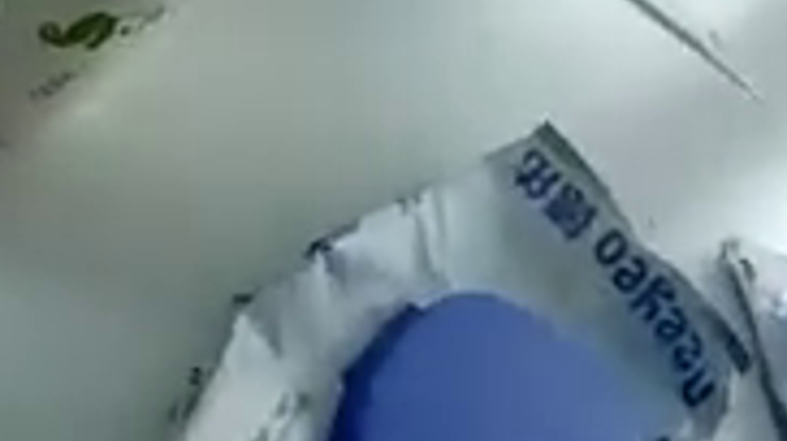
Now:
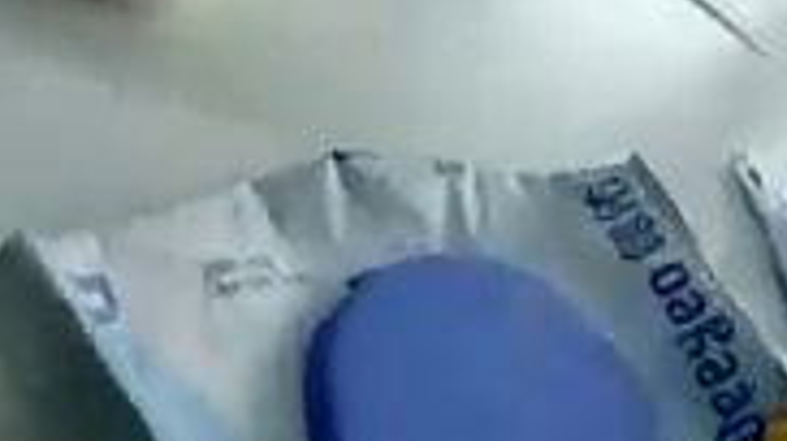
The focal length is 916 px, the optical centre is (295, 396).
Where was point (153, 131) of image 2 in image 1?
out of view
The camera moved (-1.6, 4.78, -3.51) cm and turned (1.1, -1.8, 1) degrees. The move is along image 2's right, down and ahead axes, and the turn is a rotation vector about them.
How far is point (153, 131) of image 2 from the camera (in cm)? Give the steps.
In image 1: out of view, so can't triangulate
Estimated depth ≈ 18.6 cm
